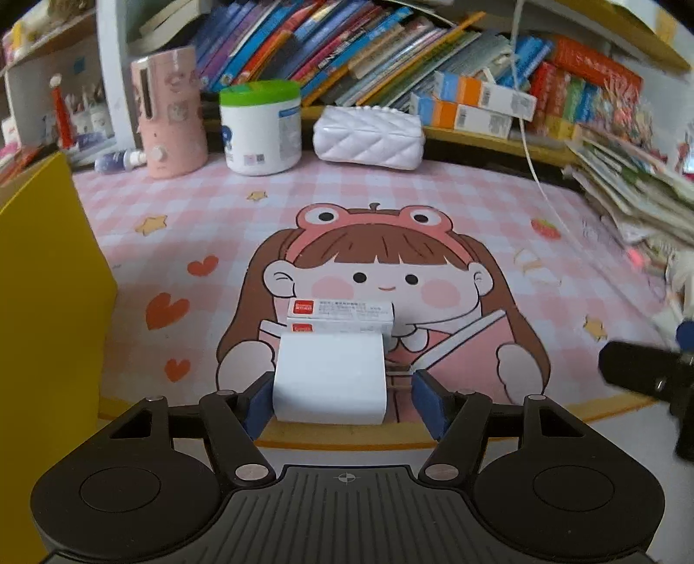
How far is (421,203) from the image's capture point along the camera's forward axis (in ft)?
1.00

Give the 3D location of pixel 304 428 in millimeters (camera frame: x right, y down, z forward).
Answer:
(-22, 63, 148)

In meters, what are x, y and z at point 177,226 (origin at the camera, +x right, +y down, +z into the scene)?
(-0.158, -0.067, 0.264)

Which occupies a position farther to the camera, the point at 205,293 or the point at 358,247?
the point at 358,247

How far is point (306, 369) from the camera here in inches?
5.33

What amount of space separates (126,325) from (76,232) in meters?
0.07

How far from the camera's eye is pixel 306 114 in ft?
1.29

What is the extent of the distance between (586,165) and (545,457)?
441 millimetres

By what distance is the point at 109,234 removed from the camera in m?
0.26

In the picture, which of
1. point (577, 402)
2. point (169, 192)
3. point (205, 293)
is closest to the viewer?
point (577, 402)

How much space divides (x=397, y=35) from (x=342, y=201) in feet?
0.96

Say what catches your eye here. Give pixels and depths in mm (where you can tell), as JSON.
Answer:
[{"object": "white quilted purse", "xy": [369, 136], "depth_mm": 318}, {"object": "red label", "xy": [303, 307], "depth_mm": 163}, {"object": "yellow box", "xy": [44, 277]}, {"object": "green-lidded tub", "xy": [260, 126], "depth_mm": 290}, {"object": "pink bottle", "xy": [169, 116], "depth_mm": 286}, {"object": "white charger block", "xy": [330, 376], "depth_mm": 133}]

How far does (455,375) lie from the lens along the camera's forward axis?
174 mm

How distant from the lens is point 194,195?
0.31 m

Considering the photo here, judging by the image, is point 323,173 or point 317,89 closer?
point 323,173

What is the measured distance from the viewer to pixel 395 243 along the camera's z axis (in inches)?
10.13

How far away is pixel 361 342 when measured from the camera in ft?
0.50

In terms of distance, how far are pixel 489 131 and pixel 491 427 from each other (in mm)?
445
